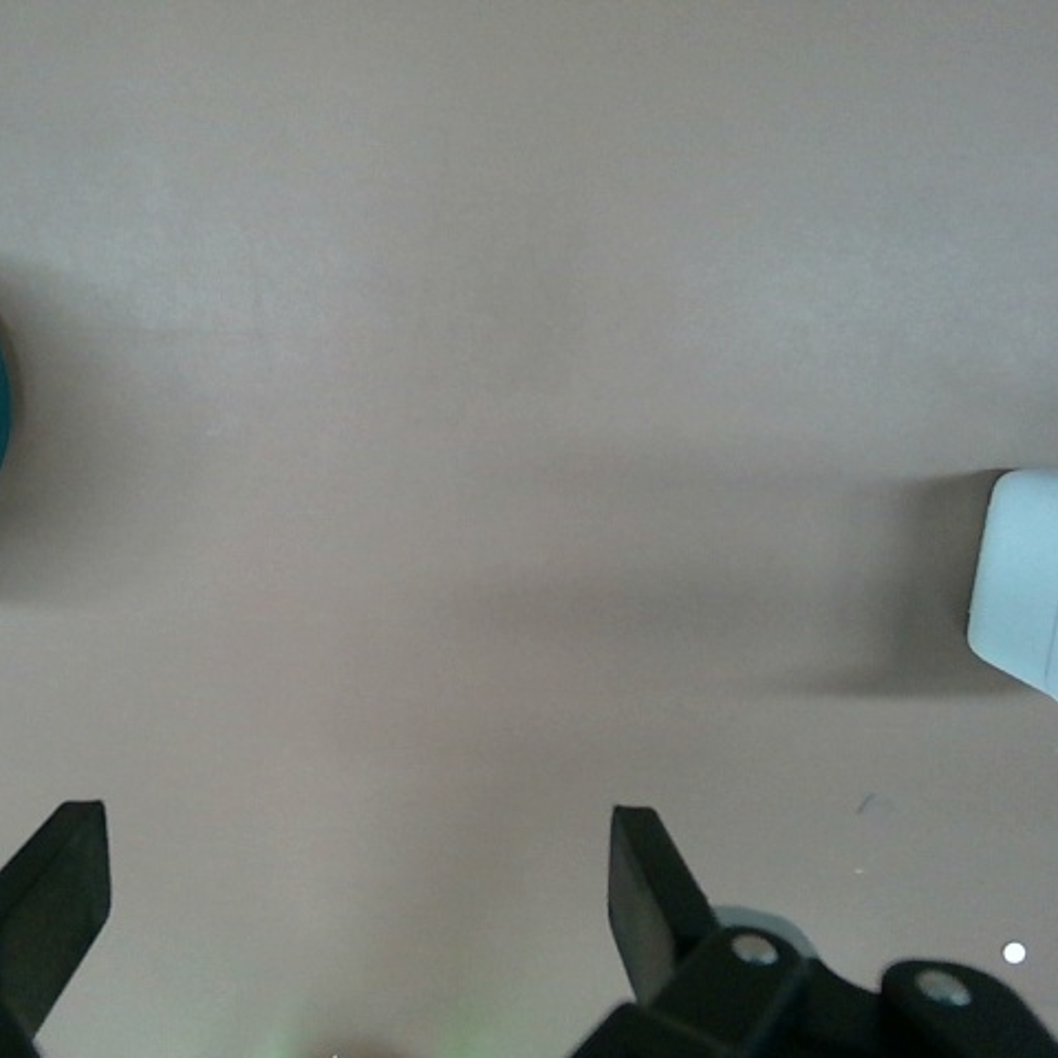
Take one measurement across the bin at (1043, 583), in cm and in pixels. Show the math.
True size ≈ 14.7 cm
Edges: (1039, 470), (1039, 691)
Size in the image = 691 - 470 = 221 px
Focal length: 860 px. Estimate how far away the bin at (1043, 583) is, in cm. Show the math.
Depth = focal length × true size / size in the image = 860 × 14.7 / 221 = 57.2 cm
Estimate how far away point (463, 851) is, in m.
0.67
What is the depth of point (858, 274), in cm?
58.0
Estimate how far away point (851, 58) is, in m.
0.55
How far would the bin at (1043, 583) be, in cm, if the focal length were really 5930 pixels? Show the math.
Depth = focal length × true size / size in the image = 5930 × 14.7 / 221 = 394.4 cm
